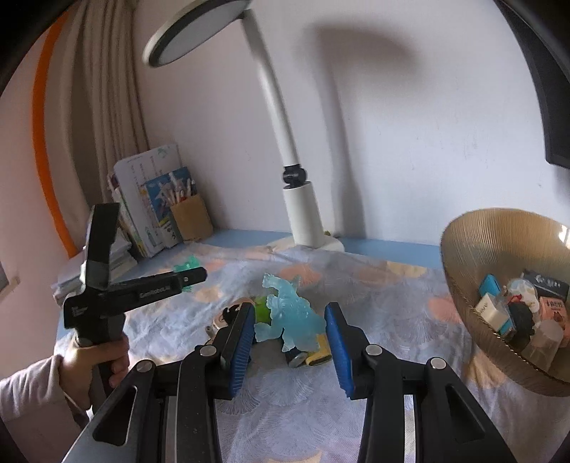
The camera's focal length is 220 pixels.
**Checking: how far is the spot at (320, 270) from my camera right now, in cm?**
Looks like 28.6 cm.

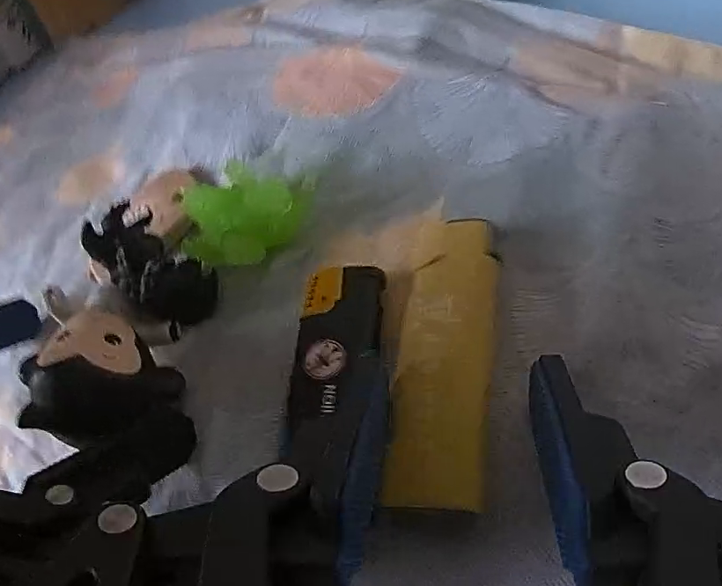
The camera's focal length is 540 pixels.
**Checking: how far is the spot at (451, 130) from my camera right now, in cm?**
Looks like 18.1 cm.

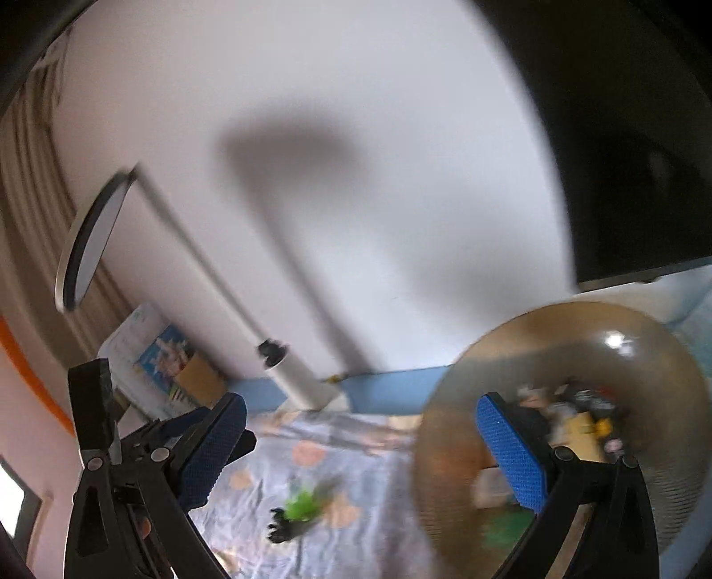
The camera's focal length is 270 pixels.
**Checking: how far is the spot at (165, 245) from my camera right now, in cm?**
Looks like 43.3 cm.

